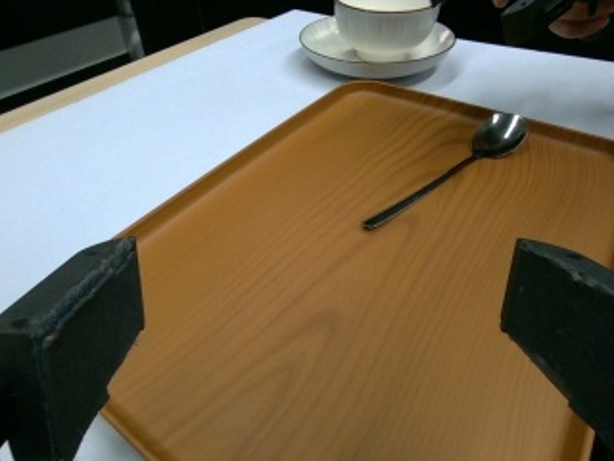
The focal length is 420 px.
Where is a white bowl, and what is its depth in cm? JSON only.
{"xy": [386, 25], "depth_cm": 42.9}
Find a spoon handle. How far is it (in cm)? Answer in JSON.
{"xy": [392, 212], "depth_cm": 29.3}
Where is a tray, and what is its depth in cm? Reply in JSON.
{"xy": [323, 350], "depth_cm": 22.0}
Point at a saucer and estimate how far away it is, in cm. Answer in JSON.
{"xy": [329, 52], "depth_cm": 49.4}
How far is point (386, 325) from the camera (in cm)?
22.9
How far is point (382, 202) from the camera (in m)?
0.305
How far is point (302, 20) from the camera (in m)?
0.633
